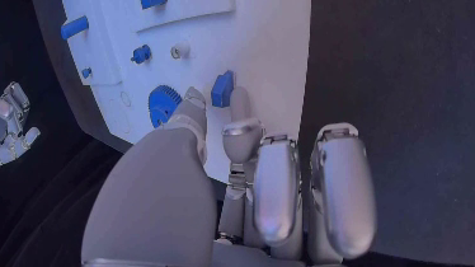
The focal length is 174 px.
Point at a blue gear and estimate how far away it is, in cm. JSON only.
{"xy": [165, 103], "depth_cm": 18.5}
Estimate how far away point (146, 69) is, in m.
0.192
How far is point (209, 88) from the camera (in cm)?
16.3
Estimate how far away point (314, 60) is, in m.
0.107
